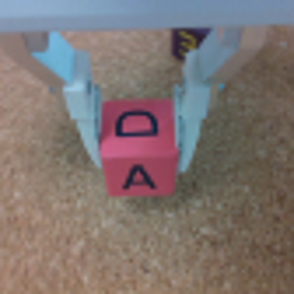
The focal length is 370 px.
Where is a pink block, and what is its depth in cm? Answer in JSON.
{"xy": [141, 152], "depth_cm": 16.9}
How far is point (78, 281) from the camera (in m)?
0.207
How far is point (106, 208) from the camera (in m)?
0.231
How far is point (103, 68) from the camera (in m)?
0.303
